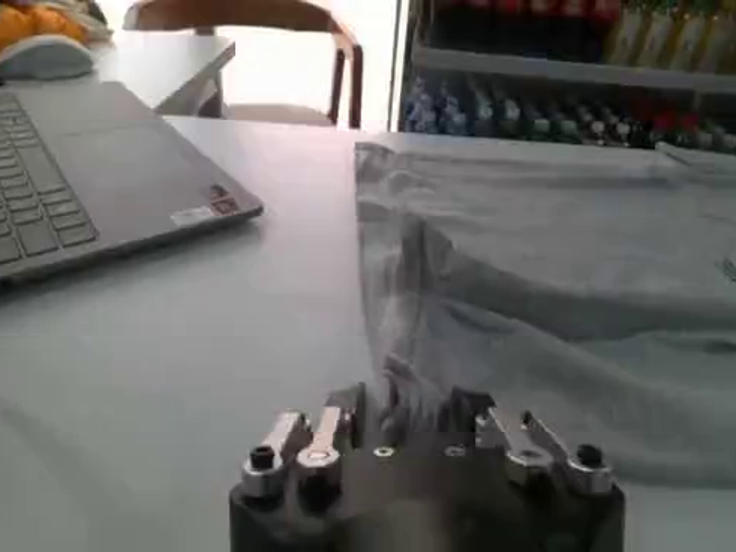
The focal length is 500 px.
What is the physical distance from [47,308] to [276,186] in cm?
18.9

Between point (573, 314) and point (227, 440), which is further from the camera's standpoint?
point (573, 314)

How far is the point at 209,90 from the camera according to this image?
2.522ft

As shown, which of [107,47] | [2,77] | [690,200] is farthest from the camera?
[107,47]

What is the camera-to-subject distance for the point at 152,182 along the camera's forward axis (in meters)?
0.364

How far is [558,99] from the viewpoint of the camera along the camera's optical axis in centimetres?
137.8

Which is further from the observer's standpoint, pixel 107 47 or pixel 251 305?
pixel 107 47

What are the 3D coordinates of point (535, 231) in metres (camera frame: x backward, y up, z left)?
(-0.367, 0.033, -0.126)

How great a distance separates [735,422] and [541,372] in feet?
0.299

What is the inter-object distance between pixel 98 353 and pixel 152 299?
4.5cm

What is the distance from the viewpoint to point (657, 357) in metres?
0.261

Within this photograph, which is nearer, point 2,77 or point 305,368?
point 305,368

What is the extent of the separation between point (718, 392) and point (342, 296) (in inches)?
8.00

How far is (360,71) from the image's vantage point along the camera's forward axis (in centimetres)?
124.0

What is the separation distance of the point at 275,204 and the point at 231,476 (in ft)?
0.738

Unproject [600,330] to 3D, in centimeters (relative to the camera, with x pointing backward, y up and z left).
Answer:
(-27.5, -3.1, -13.1)

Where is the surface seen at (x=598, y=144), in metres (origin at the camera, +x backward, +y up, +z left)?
(-1.234, 0.331, -0.584)

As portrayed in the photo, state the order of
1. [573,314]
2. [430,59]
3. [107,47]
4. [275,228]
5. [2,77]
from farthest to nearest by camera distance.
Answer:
[430,59] → [107,47] → [2,77] → [275,228] → [573,314]

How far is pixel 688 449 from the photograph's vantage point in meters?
0.213

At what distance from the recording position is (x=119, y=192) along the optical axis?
0.347 m

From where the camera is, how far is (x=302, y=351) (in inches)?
9.90

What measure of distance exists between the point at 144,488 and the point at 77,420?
0.049m

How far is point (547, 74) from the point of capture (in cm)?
116.2
